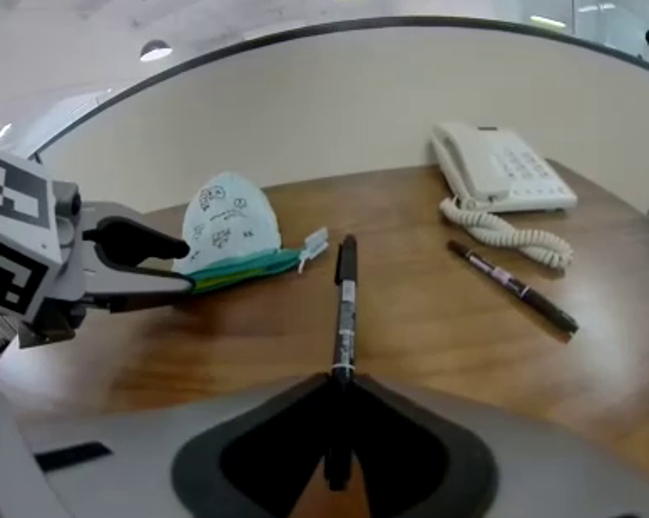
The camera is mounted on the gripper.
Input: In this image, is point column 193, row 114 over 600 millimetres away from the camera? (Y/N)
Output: N
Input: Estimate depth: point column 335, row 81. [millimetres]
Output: I'd estimate 376 millimetres.
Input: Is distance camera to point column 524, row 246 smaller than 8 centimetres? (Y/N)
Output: N
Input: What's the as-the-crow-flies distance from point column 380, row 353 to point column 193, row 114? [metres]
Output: Looks like 0.515 metres.
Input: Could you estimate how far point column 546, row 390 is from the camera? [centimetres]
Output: Depth: 11.3 centimetres.
